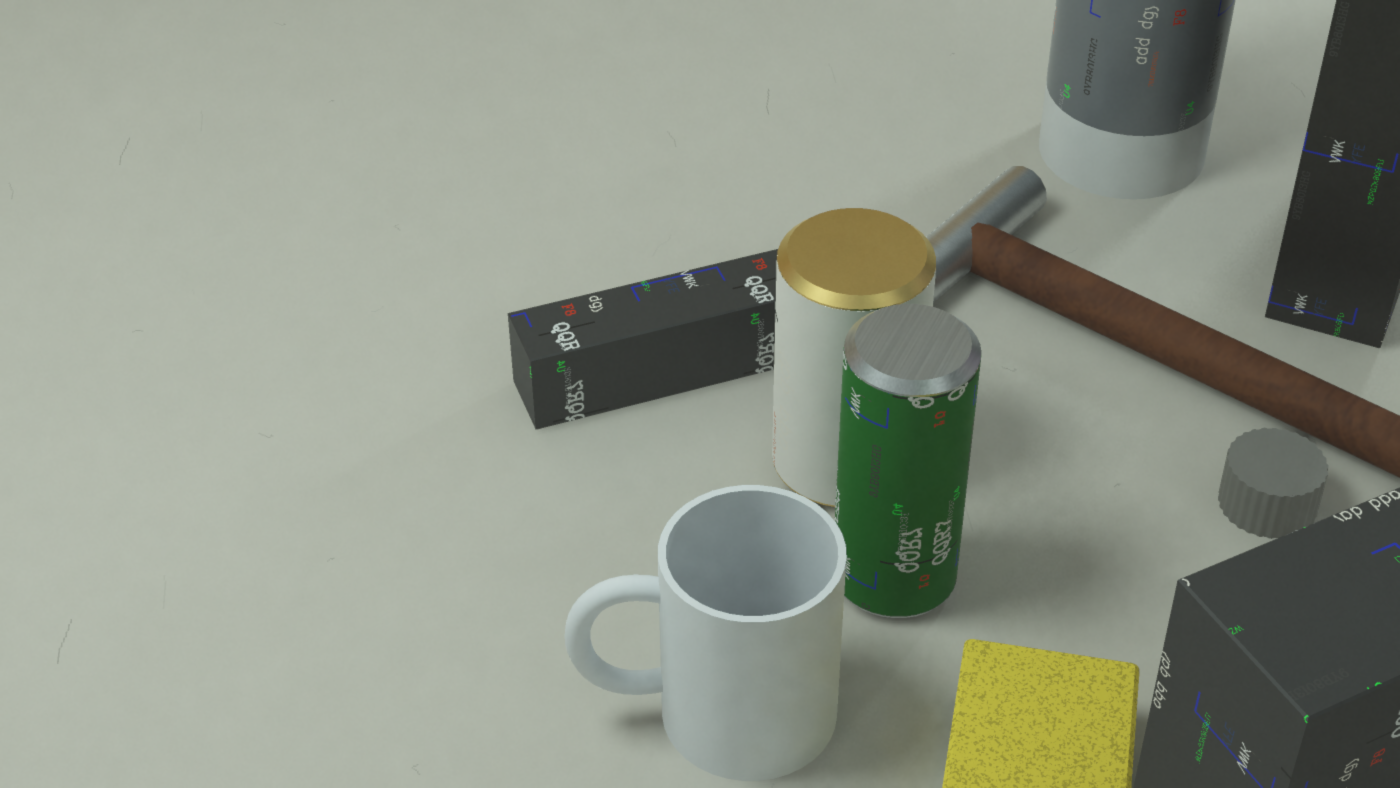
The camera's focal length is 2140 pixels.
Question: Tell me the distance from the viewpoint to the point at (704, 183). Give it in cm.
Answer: 112 cm

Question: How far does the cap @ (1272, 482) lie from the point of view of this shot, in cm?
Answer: 92 cm

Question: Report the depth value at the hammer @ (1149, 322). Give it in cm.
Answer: 100 cm

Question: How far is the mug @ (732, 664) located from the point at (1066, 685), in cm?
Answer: 14 cm

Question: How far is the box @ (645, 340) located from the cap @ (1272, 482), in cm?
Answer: 28 cm

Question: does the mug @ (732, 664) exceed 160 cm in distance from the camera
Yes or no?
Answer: No

